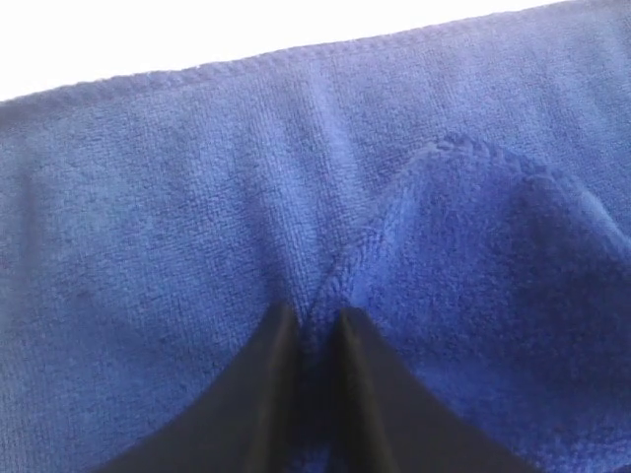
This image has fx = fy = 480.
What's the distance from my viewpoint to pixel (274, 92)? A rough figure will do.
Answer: 145 millimetres
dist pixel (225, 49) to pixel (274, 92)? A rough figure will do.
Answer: 23 millimetres
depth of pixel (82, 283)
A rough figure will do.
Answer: 122 millimetres
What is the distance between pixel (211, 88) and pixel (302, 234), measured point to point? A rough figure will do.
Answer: 54 millimetres
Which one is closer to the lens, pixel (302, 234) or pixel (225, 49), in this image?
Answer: Pixel (302, 234)
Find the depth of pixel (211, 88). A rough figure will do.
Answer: 146 millimetres
